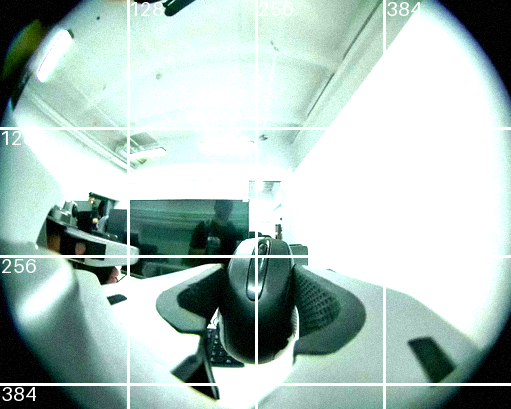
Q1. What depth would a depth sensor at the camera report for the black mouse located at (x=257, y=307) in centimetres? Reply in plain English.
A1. I'd say 7.8 centimeters.

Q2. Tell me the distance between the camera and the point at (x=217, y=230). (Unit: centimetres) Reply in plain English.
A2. Roughly 48.2 centimeters from the viewpoint.

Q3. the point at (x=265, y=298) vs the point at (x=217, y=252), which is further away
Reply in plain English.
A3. The point at (x=217, y=252) is further.

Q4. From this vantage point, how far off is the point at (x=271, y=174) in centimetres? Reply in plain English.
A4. About 359.3 centimeters.

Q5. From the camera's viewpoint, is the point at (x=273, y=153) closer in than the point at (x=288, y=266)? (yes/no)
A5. No.

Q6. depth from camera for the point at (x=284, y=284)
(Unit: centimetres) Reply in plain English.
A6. Roughly 9.1 centimeters.

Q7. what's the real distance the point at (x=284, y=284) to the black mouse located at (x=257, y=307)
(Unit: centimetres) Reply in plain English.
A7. 2.9 centimeters or so.

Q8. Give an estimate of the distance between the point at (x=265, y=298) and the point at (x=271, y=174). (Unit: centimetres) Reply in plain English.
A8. Straight line: 367.9 centimeters.

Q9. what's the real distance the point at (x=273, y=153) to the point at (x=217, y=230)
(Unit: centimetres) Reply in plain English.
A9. I'd say 376.1 centimeters.

